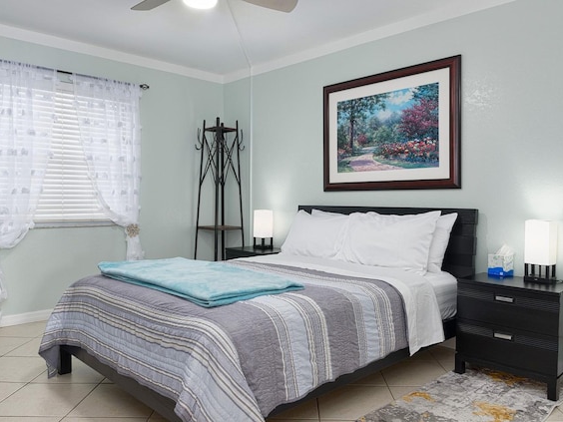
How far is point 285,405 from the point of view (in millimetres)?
2148

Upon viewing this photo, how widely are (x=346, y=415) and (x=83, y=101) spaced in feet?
12.0

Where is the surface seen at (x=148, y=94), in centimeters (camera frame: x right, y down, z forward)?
(-138, -121, 503)

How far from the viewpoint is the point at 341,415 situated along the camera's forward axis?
2.53 meters

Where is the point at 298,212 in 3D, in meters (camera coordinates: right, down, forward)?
(0.16, 0.02, 4.51)

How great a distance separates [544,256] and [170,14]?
10.6ft

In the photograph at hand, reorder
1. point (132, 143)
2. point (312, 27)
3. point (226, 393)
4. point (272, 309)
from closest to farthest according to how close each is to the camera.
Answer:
point (226, 393), point (272, 309), point (312, 27), point (132, 143)

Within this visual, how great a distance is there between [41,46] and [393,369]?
13.1 feet

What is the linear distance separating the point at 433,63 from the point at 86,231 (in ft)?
11.3

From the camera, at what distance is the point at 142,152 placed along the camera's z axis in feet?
16.4

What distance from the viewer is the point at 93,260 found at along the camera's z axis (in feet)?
15.4

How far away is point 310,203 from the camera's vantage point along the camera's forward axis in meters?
4.74

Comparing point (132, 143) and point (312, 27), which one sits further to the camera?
point (132, 143)

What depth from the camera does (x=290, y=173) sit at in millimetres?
4937

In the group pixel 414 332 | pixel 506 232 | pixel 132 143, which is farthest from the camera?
pixel 132 143

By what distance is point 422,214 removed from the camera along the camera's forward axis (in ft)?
11.6

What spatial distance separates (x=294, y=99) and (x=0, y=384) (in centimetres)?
344

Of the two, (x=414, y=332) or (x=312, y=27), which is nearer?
(x=414, y=332)

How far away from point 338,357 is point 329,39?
120 inches

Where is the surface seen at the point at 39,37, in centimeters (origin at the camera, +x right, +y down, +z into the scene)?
(-213, -153, 428)

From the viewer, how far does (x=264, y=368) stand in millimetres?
2010

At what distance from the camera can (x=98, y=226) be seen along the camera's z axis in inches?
186
